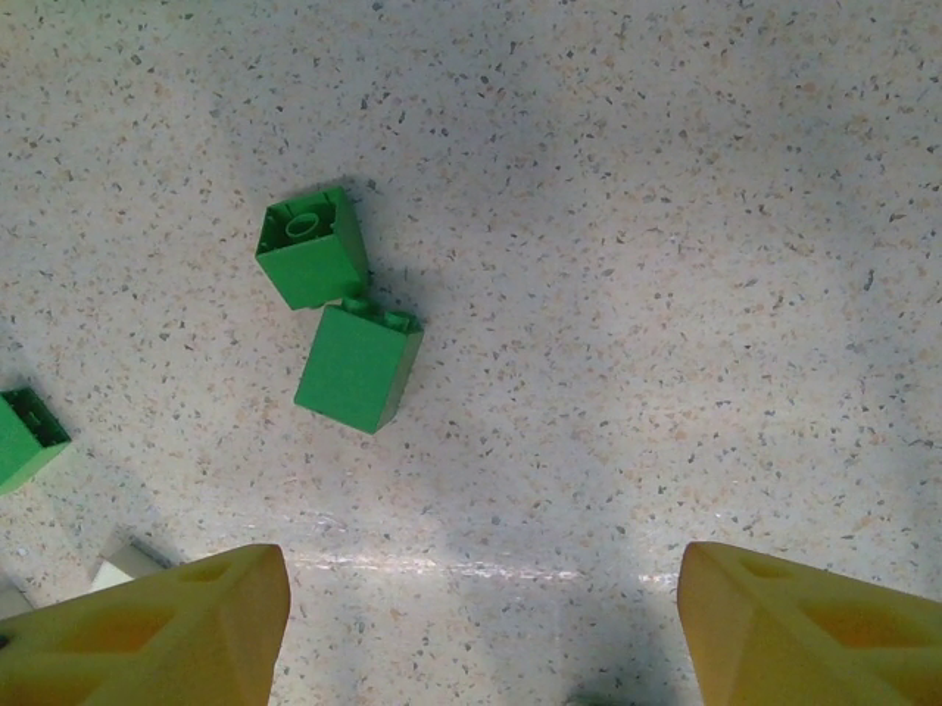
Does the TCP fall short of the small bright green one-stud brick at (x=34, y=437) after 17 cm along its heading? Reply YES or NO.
NO

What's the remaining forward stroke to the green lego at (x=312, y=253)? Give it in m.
about 0.132 m

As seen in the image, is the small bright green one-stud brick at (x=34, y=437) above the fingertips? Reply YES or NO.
YES

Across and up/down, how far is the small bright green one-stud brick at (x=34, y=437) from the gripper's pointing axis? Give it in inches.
left by 7.4 in, down by 2.5 in

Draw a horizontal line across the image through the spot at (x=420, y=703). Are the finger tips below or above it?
above

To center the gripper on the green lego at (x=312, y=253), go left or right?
left

